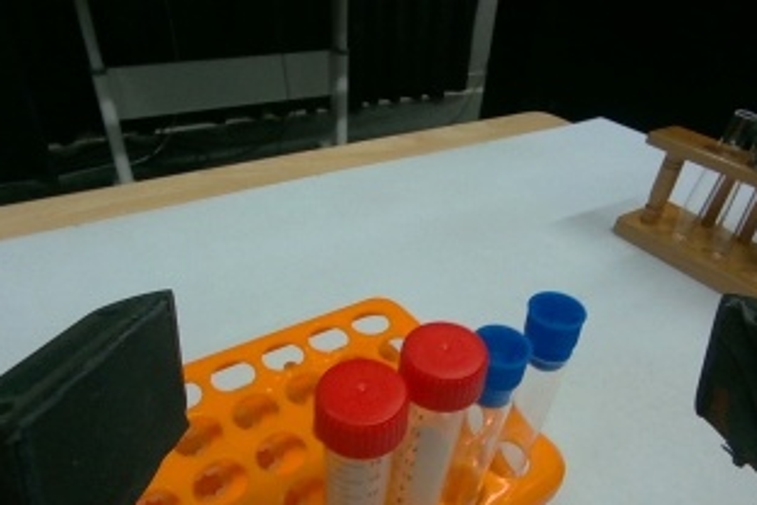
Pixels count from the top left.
Given the wooden rack located at (x=755, y=273), is the red cap located at (x=360, y=421) left or right of it in the image?
Answer: left
Taking the wooden rack located at (x=755, y=273) as the starting point, is the red cap located at (x=360, y=421) up or down in the frame?
Answer: down
Would the red cap located at (x=360, y=421) turn out too wide for fingers spreading to 0.8 cm? Write 1 for yes and 0 for no.
Answer: 1
In comparison to the wooden rack located at (x=755, y=273), how is the red cap located at (x=360, y=421) placed relative to the camera: closer or farther?
Answer: closer
